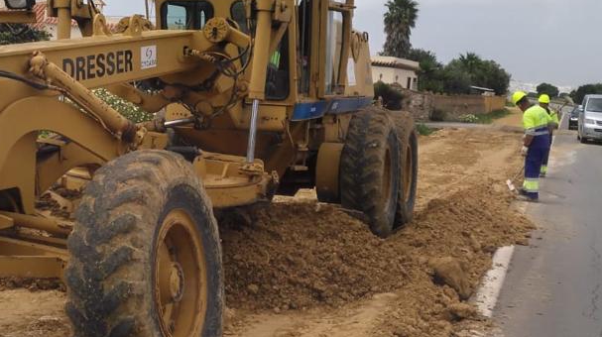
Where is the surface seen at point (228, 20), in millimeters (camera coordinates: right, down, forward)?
(-567, -1161, 7203)

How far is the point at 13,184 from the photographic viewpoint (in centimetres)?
492

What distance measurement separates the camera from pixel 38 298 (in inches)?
258

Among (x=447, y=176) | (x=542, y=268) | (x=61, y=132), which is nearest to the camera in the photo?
(x=61, y=132)

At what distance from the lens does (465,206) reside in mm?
11738

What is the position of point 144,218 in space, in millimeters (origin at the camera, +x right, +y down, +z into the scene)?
(-698, 223, 4100)

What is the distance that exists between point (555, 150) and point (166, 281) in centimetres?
2420

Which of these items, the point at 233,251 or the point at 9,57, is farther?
the point at 233,251

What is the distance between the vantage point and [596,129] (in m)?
30.9

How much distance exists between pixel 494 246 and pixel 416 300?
324 cm

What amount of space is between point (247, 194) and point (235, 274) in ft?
2.24

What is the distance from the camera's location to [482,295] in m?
7.75

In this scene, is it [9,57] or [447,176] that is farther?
[447,176]

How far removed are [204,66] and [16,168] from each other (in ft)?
7.64

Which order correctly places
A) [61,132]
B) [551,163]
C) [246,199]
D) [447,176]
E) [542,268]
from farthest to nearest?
[551,163] → [447,176] → [542,268] → [246,199] → [61,132]

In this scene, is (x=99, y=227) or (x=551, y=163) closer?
(x=99, y=227)

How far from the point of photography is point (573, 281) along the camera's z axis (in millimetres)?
8633

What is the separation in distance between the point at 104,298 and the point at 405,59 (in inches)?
2953

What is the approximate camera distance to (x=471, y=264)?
8.80 meters

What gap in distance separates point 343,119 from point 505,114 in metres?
56.8

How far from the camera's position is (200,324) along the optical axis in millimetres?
4763

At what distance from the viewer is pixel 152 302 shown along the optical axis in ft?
13.4

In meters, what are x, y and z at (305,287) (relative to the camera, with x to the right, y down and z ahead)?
(0.03, 0.90, 7.05)
